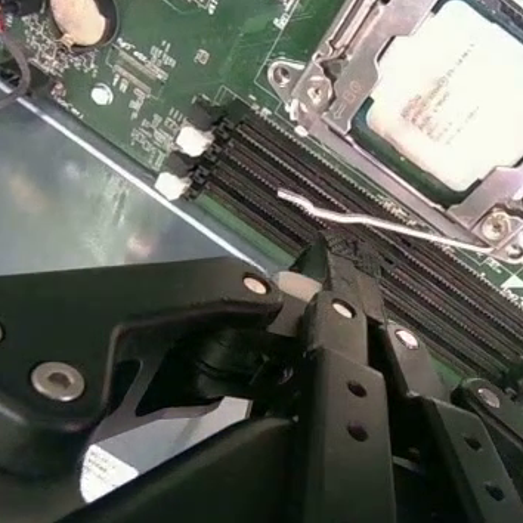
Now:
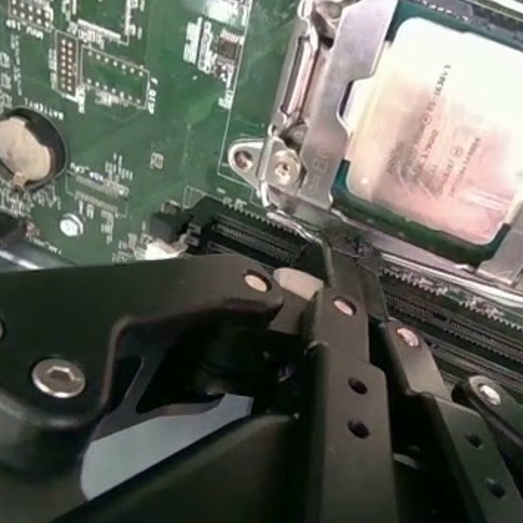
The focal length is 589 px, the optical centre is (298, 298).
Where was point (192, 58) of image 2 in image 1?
out of view
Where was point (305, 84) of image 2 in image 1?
[356, 27]
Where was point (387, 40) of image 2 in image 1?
[432, 11]
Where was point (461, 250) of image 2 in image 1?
[439, 192]
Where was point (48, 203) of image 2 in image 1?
[83, 68]
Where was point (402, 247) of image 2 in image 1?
[392, 180]
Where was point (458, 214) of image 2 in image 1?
[446, 163]
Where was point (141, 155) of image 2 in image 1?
[188, 48]
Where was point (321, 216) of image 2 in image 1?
[335, 140]
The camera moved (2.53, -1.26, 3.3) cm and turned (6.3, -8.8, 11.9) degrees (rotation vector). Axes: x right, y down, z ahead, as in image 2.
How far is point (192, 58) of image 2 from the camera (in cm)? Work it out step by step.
In image 1: out of view, so can't triangulate
Depth by eye: about 14.5 cm
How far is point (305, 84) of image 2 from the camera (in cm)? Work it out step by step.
In image 1: (356, 27)
Lens distortion: small
With the camera's turn undone = (356, 27) rotated by (-6.3, 8.8, -11.9) degrees = (394, 82)
Disparity in x = 394 - 305 = 89 px
Pixels from centre = 394 - 298 = 96 px
Depth = (focal length * move right - pixels from centre * move ahead) / disparity = (589 * 2.53 - 96 * 3.3) / 89 = (1490.17 - 316.8) / 89 = 1173.37 / 89 = 13.2 cm
